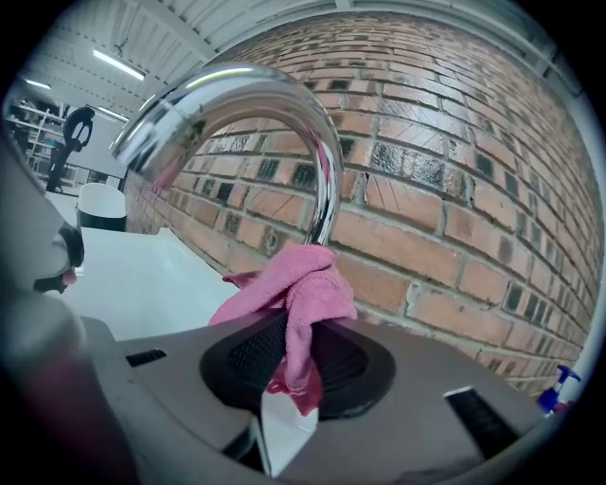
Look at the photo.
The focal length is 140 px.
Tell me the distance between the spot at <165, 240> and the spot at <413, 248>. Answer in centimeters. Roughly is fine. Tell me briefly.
Around 60 cm.
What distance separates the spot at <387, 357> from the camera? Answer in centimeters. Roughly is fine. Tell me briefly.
It's about 5 cm away.
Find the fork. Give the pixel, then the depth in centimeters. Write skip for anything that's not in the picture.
skip
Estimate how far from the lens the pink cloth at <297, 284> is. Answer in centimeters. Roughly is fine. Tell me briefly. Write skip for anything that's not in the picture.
Depth: 10 cm.
